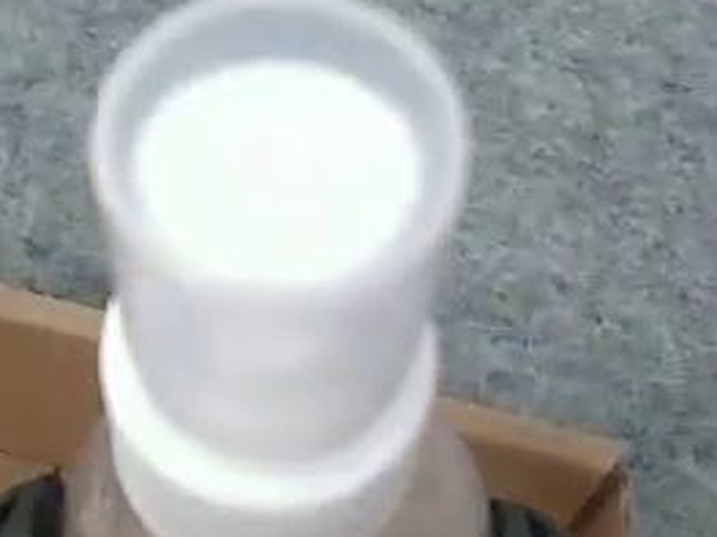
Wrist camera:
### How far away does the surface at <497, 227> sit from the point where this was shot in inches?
10.9

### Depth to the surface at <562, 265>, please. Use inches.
10.7

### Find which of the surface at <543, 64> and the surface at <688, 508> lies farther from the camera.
surface at <543, 64>

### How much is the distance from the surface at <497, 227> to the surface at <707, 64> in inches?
2.6

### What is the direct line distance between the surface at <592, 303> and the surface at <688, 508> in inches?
1.9

